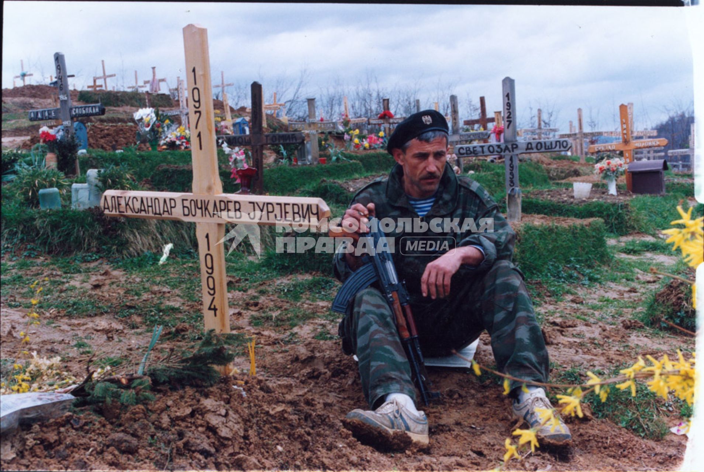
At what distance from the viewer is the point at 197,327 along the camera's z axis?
4543 millimetres

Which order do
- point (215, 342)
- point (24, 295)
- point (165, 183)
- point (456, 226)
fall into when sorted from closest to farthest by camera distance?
point (215, 342) → point (456, 226) → point (24, 295) → point (165, 183)

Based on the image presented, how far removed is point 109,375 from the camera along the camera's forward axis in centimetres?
258

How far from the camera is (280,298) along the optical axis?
548 cm

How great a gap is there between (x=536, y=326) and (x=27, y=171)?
7.73 meters

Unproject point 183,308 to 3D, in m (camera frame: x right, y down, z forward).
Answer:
(-1.40, 0.60, 5.08)

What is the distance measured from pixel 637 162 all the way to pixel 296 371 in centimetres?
1149

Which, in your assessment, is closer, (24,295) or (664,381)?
(664,381)

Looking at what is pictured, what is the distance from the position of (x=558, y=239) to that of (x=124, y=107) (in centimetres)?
2334

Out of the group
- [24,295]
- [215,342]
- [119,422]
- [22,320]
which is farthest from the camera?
[24,295]

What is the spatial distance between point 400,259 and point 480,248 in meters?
0.50

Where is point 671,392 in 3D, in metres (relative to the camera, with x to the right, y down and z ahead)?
(1.64, 0.80, 3.13)

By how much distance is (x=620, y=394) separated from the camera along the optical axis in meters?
2.99

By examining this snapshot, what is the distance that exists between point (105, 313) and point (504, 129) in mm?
5164

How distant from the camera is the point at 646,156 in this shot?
24922 mm

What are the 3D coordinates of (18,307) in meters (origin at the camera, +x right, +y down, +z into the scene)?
(-2.66, 0.57, 4.88)

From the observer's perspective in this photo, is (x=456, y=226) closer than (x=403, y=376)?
No

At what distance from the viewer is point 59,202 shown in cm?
761

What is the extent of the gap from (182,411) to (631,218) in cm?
848

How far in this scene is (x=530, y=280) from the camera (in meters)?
6.05

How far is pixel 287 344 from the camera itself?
4254 millimetres

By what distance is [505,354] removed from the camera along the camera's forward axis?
279 centimetres

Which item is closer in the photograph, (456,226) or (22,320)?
(456,226)
